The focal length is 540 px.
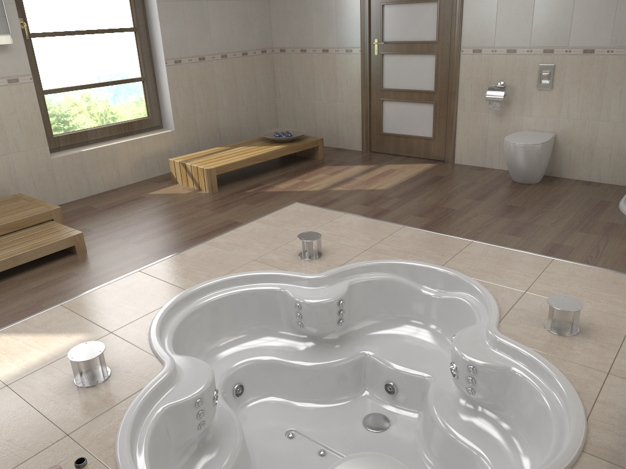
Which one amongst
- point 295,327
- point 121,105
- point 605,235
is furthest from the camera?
point 121,105

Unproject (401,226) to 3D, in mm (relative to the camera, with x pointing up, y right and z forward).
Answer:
(58, 618, 3794)

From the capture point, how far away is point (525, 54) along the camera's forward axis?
14.9 feet

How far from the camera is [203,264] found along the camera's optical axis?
132 inches

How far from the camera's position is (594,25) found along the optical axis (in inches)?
164

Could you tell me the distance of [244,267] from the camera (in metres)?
3.29

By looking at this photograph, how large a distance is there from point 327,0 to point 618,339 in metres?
4.42

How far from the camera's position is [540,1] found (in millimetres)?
4340

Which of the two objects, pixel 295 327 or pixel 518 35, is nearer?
pixel 295 327

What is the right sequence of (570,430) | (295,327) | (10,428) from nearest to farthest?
1. (570,430)
2. (10,428)
3. (295,327)

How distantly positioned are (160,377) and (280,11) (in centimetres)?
480

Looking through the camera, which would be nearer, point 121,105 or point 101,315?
point 101,315

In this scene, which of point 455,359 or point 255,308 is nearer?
point 455,359

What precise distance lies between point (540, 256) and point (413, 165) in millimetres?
2218

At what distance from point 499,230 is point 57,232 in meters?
2.94

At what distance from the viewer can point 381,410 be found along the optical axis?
2.99 meters

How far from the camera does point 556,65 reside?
174 inches

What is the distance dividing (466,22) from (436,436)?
364 centimetres

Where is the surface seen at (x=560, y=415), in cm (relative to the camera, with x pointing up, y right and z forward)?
(-69, 94, 205)

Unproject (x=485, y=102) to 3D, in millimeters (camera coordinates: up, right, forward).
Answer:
(1185, 1554, 4877)

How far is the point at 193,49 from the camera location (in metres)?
5.35

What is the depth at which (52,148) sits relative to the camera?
4620mm

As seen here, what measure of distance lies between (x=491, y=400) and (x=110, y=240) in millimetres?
2700
